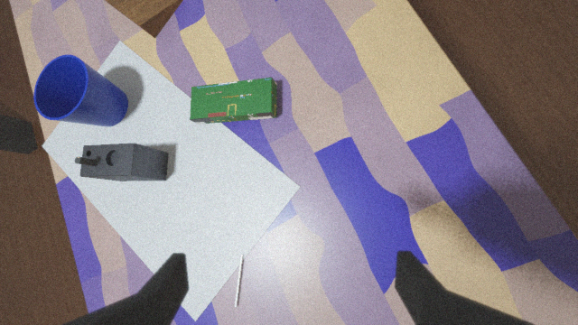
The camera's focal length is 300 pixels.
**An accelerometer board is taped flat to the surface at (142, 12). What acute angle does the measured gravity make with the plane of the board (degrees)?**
69 deg

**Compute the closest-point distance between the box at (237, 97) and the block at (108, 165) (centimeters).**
5.8 centimetres

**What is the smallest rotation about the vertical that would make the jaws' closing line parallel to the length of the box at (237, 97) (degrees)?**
1 deg

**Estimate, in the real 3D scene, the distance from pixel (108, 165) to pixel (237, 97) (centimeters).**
17.2 centimetres

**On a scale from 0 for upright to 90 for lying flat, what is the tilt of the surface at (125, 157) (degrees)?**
90 deg

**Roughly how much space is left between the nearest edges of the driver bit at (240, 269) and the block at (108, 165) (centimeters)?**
14.5 centimetres

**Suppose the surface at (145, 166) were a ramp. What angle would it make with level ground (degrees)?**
90 deg

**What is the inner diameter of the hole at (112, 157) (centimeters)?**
1.9 centimetres

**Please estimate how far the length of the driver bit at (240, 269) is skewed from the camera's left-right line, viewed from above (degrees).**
84 deg

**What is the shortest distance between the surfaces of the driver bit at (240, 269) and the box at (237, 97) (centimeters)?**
16.7 centimetres

